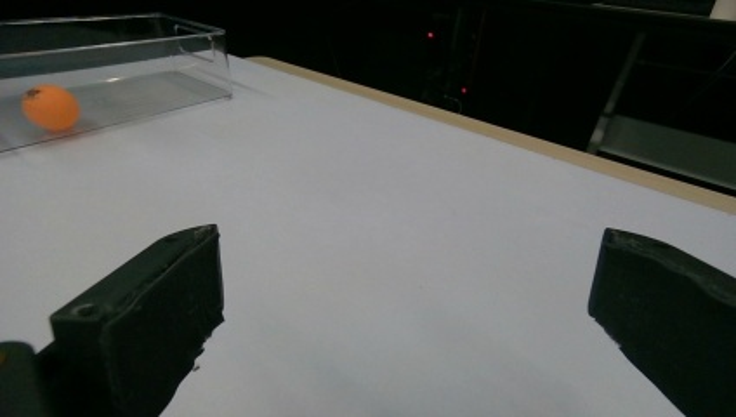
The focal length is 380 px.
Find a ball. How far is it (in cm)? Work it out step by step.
Position in the image: (51, 106)
Edge pixels: (50, 86), (50, 131)
Size in pixels = 131 - 86 = 45 px
True size ≈ 4.2 cm
Distance = focal length × true size / size in pixels = 380 × 4.2 / 45 = 35.5 cm
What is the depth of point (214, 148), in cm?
35.4
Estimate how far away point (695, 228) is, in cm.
28.5
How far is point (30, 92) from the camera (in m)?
0.318
